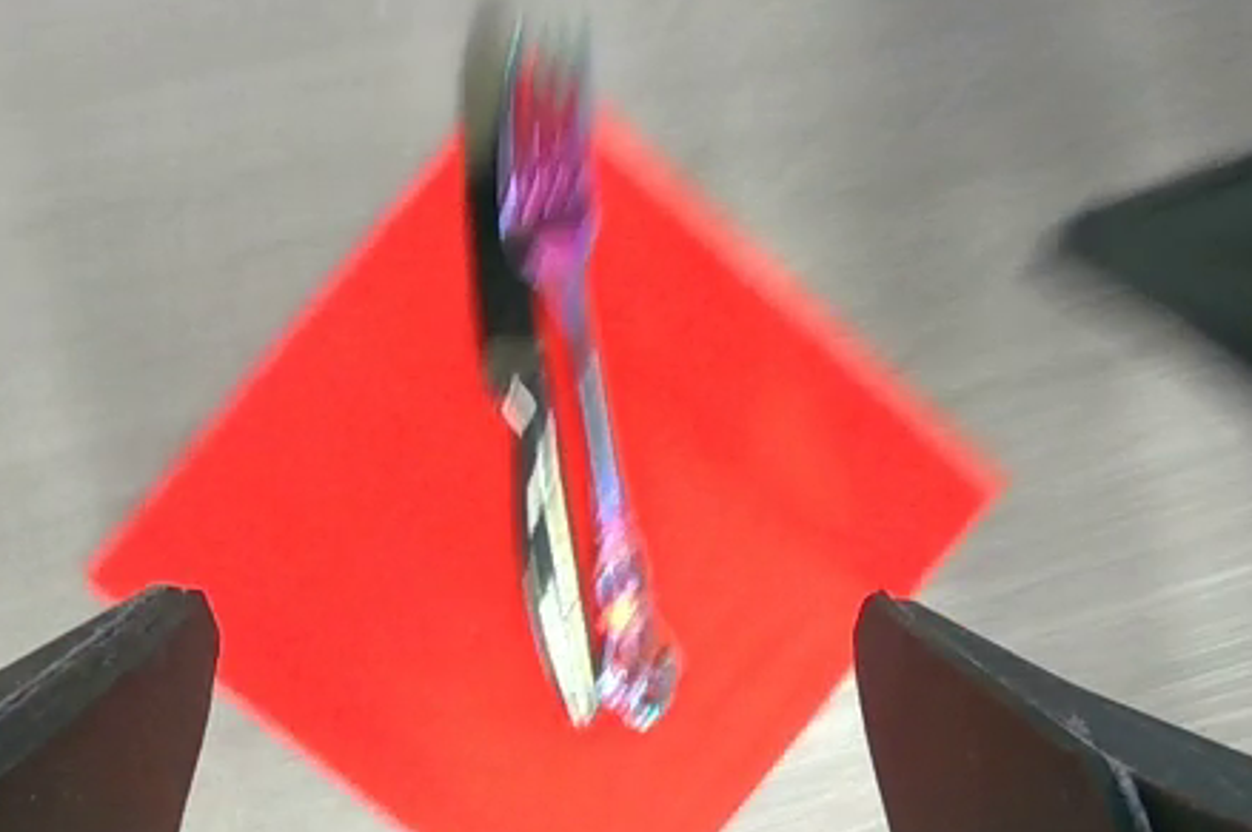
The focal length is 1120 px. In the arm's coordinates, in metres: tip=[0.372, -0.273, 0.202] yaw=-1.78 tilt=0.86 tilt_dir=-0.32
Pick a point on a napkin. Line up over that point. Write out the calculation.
Napkin: pixel (329, 619)
Going straight down, the gripper lands at: (462, 524)
Error right in the image ≈ -0.041 m
Error up in the image ≈ -0.028 m
Image right, in the arm's axes = (cos(yaw), sin(yaw)) = (cos(-1.78), sin(-1.78)) = (-0.208, -0.978)
Image up, in the arm's axes = (-sin(yaw), cos(yaw)) = (0.978, -0.208)
Move = error right × image right + error up × image up = -0.041 × (-0.208, -0.978) + (-0.028) × (0.978, -0.208) = (-0.019, 0.046) m
New position = tip + move = (0.372, -0.273) + (-0.019, 0.046) = (0.353, -0.227) m
Length of the move = √((-0.019)² + 0.046²) = 0.050 m
Lined up before the move (within 0.02 m)? 0.050 ≥ 0.02, so no
